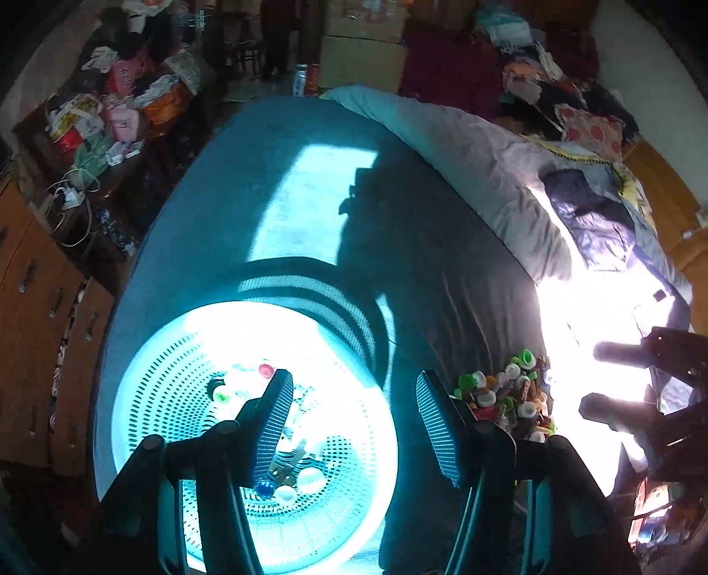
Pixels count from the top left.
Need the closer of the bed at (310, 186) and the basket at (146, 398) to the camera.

the basket

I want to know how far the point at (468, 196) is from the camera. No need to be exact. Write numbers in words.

sixty-eight centimetres

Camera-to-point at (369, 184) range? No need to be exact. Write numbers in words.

sixty-five centimetres

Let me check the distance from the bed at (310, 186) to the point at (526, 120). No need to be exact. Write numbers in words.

one hundred forty-seven centimetres

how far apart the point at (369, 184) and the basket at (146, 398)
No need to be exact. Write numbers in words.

sixty-six centimetres

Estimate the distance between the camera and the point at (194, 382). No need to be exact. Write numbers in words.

thirty-five centimetres

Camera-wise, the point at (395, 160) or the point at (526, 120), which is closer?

the point at (395, 160)

